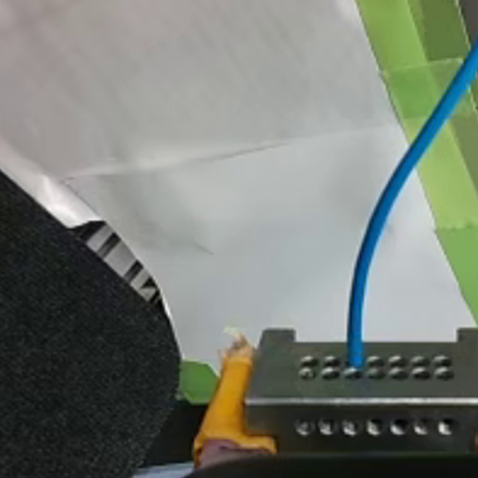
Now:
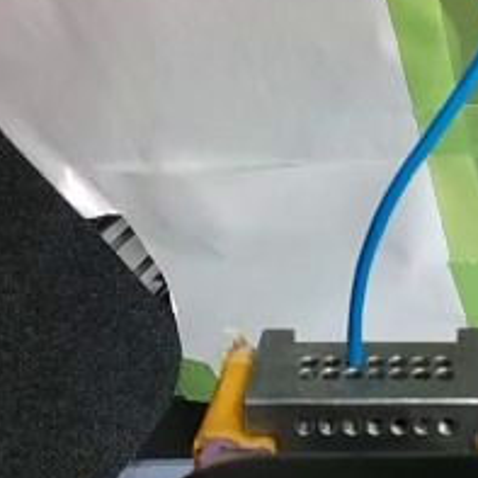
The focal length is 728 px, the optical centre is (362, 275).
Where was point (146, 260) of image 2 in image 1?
[135, 266]
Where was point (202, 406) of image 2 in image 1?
[203, 407]
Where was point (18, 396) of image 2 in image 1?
[15, 412]
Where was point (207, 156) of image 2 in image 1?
[181, 148]
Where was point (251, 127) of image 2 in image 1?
[220, 112]
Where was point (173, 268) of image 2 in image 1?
[162, 270]
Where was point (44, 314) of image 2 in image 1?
[35, 327]
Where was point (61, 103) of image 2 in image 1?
[30, 110]
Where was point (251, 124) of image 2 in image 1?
[220, 109]
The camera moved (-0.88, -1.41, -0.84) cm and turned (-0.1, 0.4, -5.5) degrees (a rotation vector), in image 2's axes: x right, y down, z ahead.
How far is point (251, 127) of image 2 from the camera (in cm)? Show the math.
In image 1: (220, 112)
Lens distortion: small
With the camera's turn undone = (220, 112) rotated by (0.1, -0.4, 5.5) degrees = (231, 97)
Disparity in y = 97 - 127 = -30 px
Pixels from centre = 97 - 275 = -178 px
Depth = (focal length × move down - pixels from centre × move ahead) / disparity = (728 × (-1.41) - (-178) × (-0.84)) / (-30) = (-1026.48 - 149.52) / (-30) = -1176 / (-30) = 39.2 cm
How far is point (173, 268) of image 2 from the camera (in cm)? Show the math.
In image 1: (162, 270)
Lens distortion: small
With the camera's turn undone = (162, 270) rotated by (0.1, -0.4, 5.5) degrees = (158, 249)
Disparity in y = 249 - 268 = -19 px
Pixels from centre = 249 - 275 = -26 px
Depth = (focal length × move down - pixels from centre × move ahead) / disparity = (728 × (-1.41) - (-26) × (-0.84)) / (-19) = (-1026.48 - 21.84) / (-19) = -1048.32 / (-19) = 55.2 cm
